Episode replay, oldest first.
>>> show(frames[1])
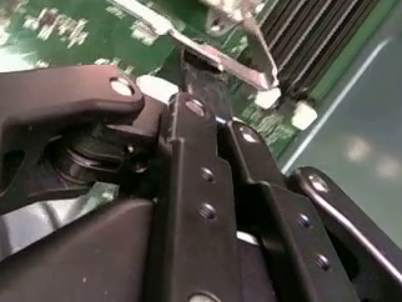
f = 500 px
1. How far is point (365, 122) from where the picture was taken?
The depth is 20.7 centimeters.
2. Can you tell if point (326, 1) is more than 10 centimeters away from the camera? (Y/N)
Y
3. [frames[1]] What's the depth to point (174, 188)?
Looks like 8.9 centimeters.
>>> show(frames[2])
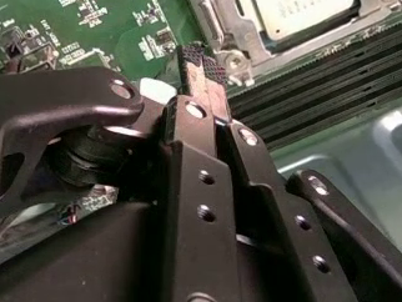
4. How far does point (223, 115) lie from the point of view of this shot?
Its depth is about 14.0 centimeters.
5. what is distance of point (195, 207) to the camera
Roughly 8.8 centimeters.
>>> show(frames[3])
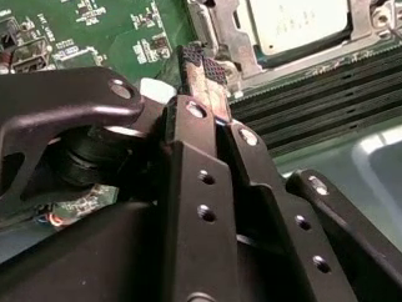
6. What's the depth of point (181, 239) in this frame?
Maybe 7.9 centimeters.
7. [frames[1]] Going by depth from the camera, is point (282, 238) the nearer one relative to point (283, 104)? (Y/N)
Y
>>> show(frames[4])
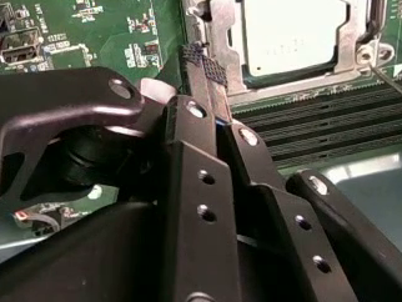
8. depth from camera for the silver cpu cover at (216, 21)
Approximately 19.6 centimeters.
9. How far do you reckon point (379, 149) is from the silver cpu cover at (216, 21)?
Around 12.3 centimeters, point to point.
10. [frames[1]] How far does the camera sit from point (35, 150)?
Approximately 10.0 centimeters.
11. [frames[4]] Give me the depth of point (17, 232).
25.6 centimeters.
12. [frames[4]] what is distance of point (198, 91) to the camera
Point (198, 91) sits about 13.8 centimeters away.
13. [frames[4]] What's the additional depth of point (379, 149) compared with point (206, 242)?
18.8 centimeters farther.
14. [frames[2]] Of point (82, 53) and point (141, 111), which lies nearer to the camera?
The nearer one is point (141, 111).
